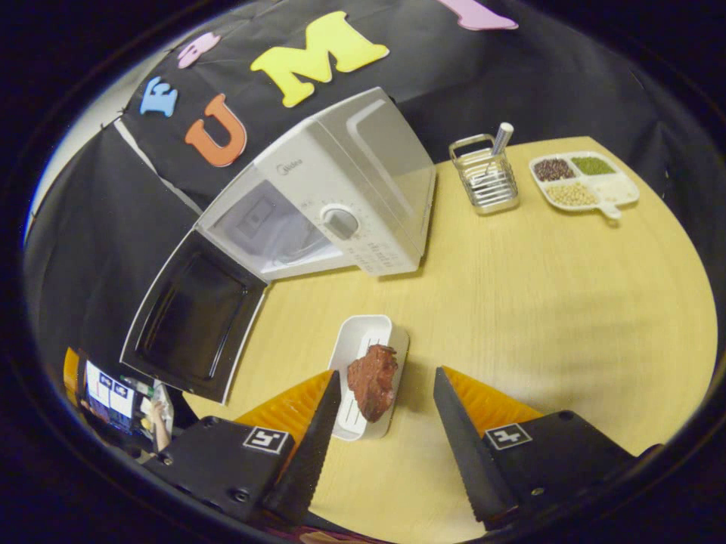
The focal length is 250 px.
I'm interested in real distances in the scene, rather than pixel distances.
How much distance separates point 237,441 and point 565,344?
26.9 centimetres

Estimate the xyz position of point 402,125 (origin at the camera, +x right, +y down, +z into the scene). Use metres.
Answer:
(0.068, -0.302, 0.365)

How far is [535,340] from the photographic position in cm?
19.2

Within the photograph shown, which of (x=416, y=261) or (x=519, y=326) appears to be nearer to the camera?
(x=519, y=326)

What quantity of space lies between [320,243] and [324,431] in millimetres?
401

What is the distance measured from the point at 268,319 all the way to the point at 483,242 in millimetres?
443

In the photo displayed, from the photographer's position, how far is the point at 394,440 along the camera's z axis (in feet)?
0.661

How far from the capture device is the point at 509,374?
18.7cm

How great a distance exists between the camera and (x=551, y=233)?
0.253 meters

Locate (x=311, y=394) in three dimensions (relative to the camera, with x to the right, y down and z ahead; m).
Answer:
(-0.028, 0.074, 0.114)

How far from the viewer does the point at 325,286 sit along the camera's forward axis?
44.0 centimetres

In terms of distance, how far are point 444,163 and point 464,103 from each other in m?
0.219

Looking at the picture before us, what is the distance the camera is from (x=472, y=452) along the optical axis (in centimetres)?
6.1

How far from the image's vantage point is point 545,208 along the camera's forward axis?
0.279m

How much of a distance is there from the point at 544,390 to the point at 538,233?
229mm

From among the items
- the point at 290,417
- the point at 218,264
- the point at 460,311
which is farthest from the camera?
the point at 218,264

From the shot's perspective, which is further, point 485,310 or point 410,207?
point 410,207

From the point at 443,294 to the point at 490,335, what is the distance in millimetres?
88

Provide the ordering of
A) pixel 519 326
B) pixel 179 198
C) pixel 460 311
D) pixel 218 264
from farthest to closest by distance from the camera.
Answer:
pixel 179 198 > pixel 218 264 > pixel 460 311 > pixel 519 326

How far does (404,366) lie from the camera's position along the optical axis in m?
0.259

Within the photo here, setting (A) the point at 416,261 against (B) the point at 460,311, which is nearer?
(B) the point at 460,311

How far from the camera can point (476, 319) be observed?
247 millimetres

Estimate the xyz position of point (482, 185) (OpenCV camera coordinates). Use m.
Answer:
(0.184, -0.154, 0.324)
